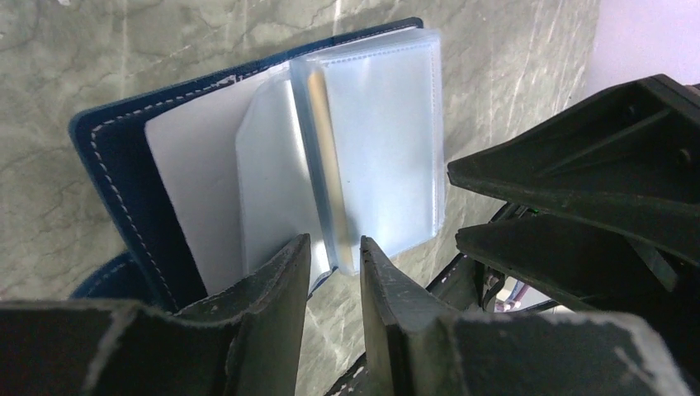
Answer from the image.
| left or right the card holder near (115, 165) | left |
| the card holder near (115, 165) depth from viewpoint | 0.097 m |
